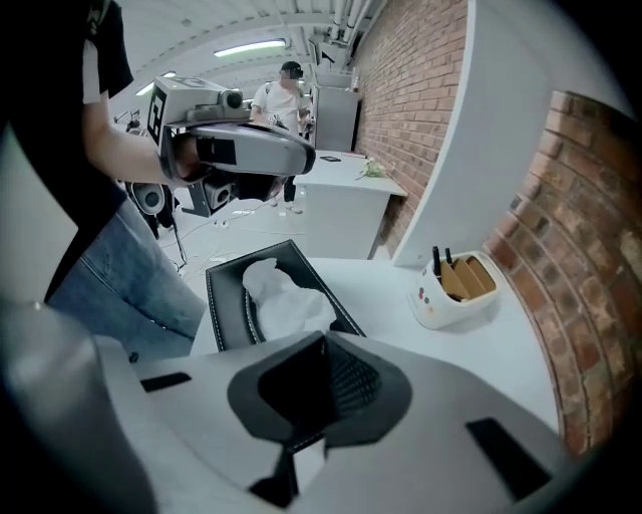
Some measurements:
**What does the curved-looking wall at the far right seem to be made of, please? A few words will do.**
Reddish-brown bricks

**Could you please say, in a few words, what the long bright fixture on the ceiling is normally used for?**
Lighting the room

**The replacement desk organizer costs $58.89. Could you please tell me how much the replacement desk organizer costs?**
The replacement desk organizer costs $58.89.

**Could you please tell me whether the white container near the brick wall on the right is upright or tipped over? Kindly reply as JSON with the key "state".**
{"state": "upright"}

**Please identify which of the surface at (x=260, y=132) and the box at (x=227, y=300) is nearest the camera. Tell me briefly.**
the surface at (x=260, y=132)

